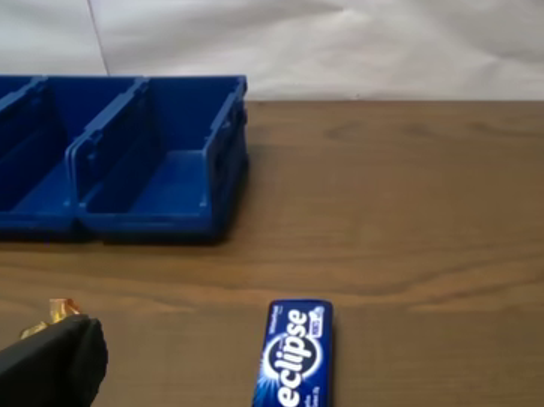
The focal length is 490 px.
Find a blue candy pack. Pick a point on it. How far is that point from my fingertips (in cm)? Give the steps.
Where the fingertips would meet: pixel (342, 316), depth ≈ 9.9 cm
Blue candy pack: pixel (292, 394), depth ≈ 24.4 cm
Forward = object depth − fingertip depth = 24.4 − 9.9 = 14.5 cm
Right of the fingertips ≈ -2.5 cm
Down from the fingertips ≈ 8.3 cm
Total distance = √(forward² + right² + down²) = √(14.5² + (-2.5)² + 8.3²) = 16.9 cm
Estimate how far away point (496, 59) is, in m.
0.590
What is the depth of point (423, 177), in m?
0.464
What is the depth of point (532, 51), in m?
0.586
